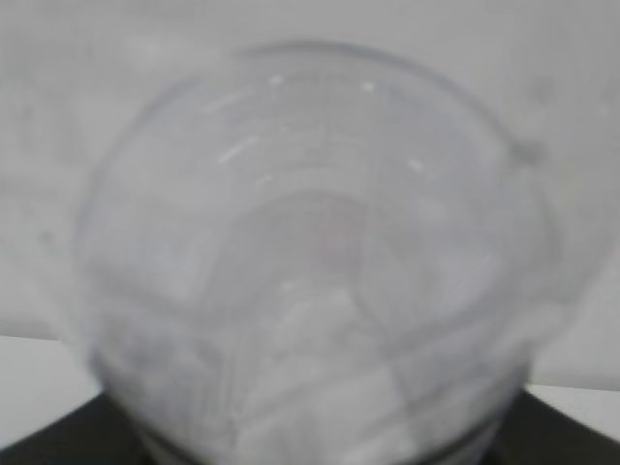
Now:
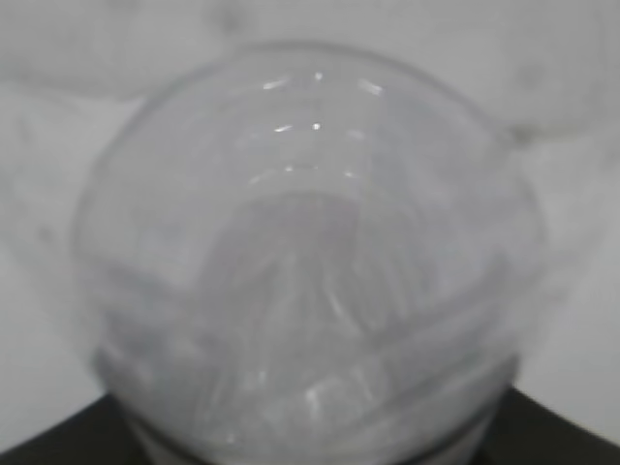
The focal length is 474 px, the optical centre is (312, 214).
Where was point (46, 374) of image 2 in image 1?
out of view
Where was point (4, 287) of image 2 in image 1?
out of view
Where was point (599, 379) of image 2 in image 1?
out of view
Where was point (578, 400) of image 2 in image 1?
out of view
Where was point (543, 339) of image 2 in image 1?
out of view
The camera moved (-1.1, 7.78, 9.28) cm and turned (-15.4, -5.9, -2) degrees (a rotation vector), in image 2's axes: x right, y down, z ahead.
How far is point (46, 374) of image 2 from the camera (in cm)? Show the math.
Match in image 1: out of view, so can't triangulate
Estimated depth ≈ 19.2 cm
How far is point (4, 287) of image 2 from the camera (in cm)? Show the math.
Match in image 1: out of view, so can't triangulate
Estimated depth ≈ 22.7 cm
